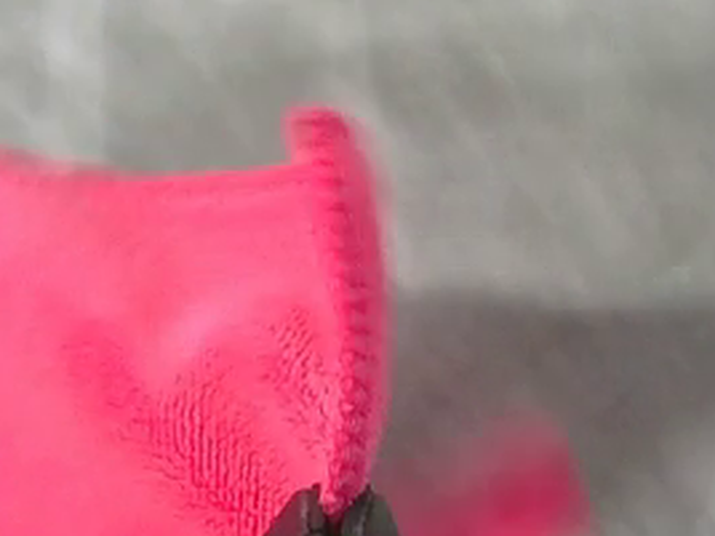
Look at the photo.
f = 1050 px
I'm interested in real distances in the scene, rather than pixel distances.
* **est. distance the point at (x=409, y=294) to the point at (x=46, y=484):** 0.119 m.
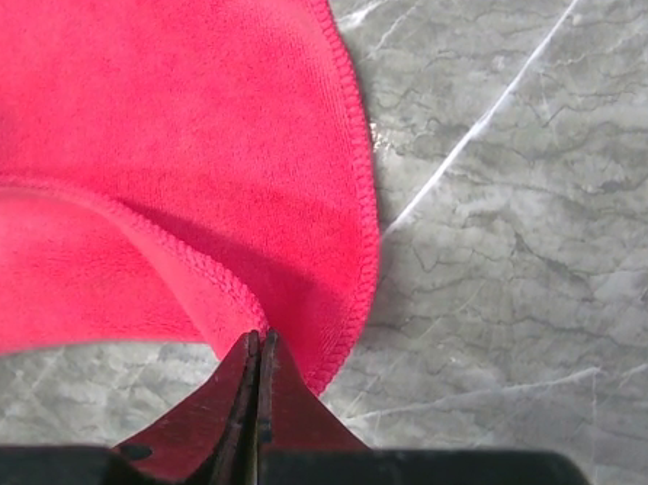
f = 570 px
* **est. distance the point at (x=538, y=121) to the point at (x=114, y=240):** 0.163 m.
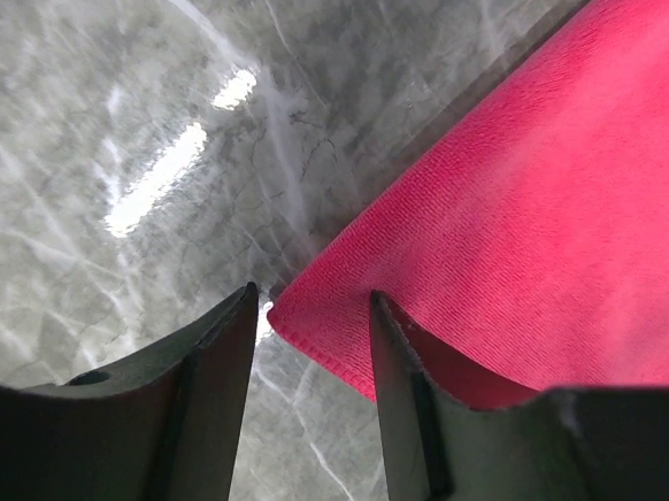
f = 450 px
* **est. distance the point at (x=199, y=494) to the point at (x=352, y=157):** 0.098 m.
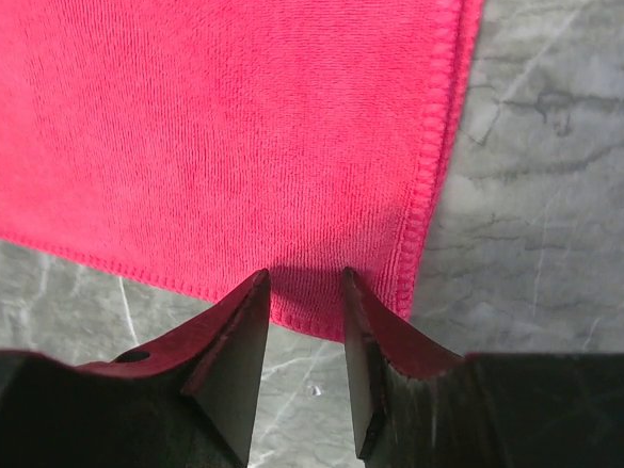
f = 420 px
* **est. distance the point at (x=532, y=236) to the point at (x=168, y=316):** 0.150 m.
